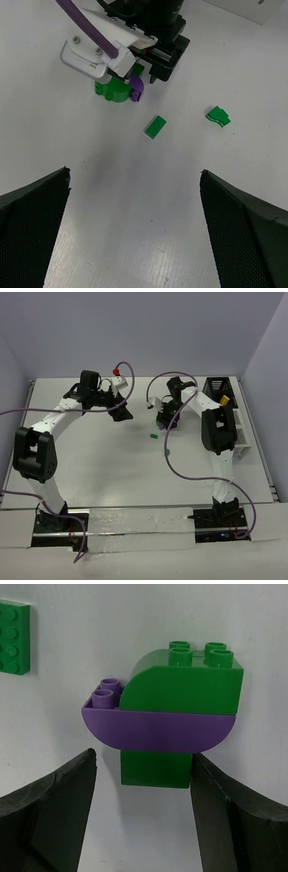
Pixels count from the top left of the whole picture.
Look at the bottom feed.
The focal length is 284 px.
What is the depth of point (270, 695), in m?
0.139
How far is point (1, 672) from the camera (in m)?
0.143
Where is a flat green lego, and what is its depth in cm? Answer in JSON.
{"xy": [7, 636], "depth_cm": 12.5}
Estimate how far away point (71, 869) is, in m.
0.106
